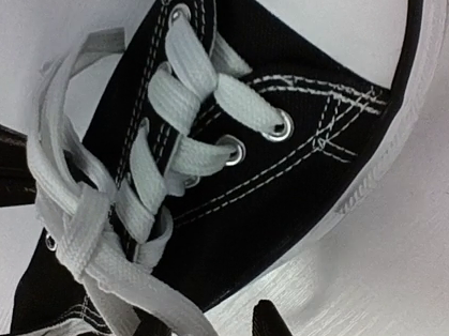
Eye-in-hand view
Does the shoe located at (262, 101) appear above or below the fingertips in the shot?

Above.

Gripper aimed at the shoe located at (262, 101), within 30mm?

No.

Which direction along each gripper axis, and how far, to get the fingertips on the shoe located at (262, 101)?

10mm to the right; 54mm up; 23mm forward.

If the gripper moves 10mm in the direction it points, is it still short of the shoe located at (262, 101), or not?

Yes.

